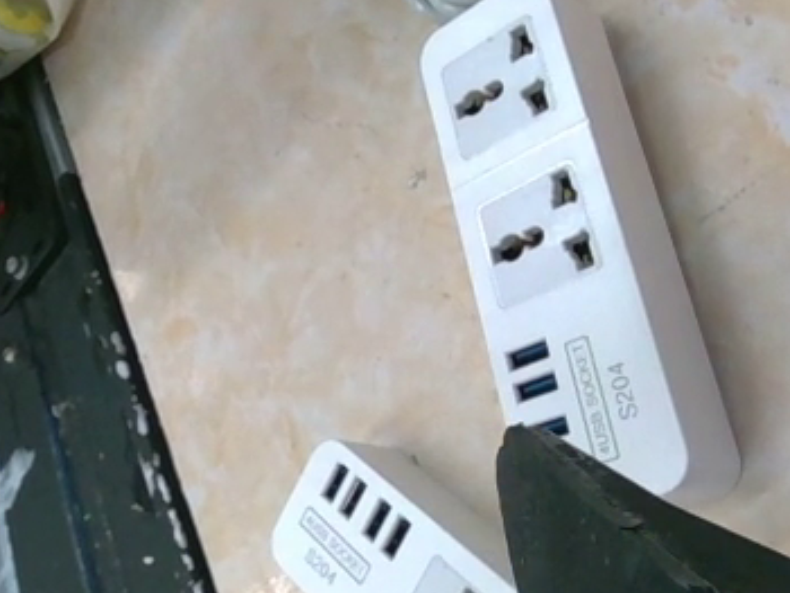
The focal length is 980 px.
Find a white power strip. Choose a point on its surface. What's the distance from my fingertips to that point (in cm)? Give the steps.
Where the fingertips would meet: pixel (249, 446), depth ~ 14.9 cm
White power strip: pixel (597, 350), depth ~ 25.7 cm
Ahead = object depth - fingertip depth = 25.7 - 14.9 = 10.8 cm
Right of the fingertips ~ 8.8 cm
Down from the fingertips ~ -1.0 cm
Distance = sqrt(ahead**2 + right**2 + down**2) = sqrt(10.8**2 + 8.8**2 + (-1.0)**2) = 14.0 cm
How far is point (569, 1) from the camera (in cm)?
29.2
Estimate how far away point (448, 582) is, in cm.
27.8
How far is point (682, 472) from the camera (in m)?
0.23
